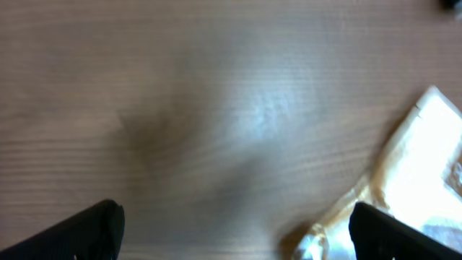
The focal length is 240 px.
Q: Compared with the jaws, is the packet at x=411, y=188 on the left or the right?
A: right
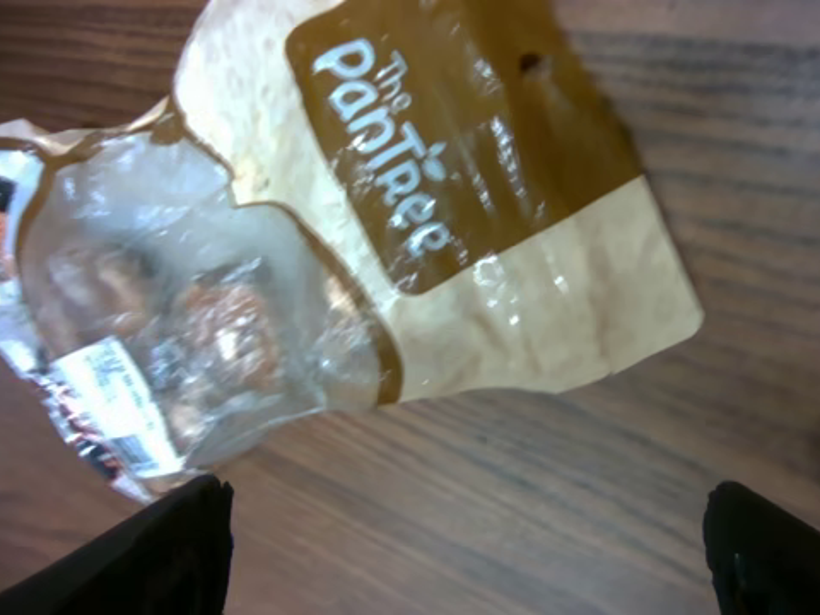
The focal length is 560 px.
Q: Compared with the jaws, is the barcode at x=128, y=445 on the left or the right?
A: left
